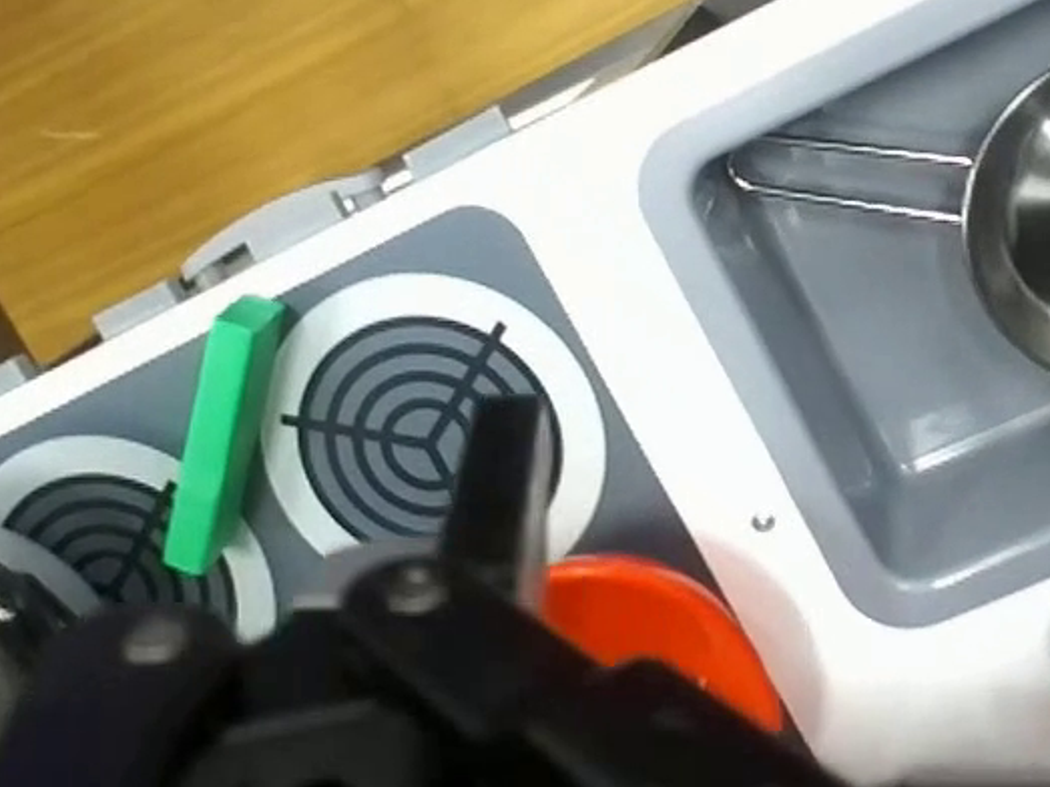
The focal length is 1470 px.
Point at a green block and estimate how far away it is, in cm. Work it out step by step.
Position in the image: (227, 412)
Edges: (193, 573), (253, 298)
Apparent size = √((253 − 193)² + (573 − 298)²) = 281 px
True size ≈ 9.4 cm
Depth = focal length × true size / apparent size = 1470 × 9.4 / 281 = 49.2 cm
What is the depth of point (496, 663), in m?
0.105
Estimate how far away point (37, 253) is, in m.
1.054
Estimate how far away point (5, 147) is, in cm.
102.9
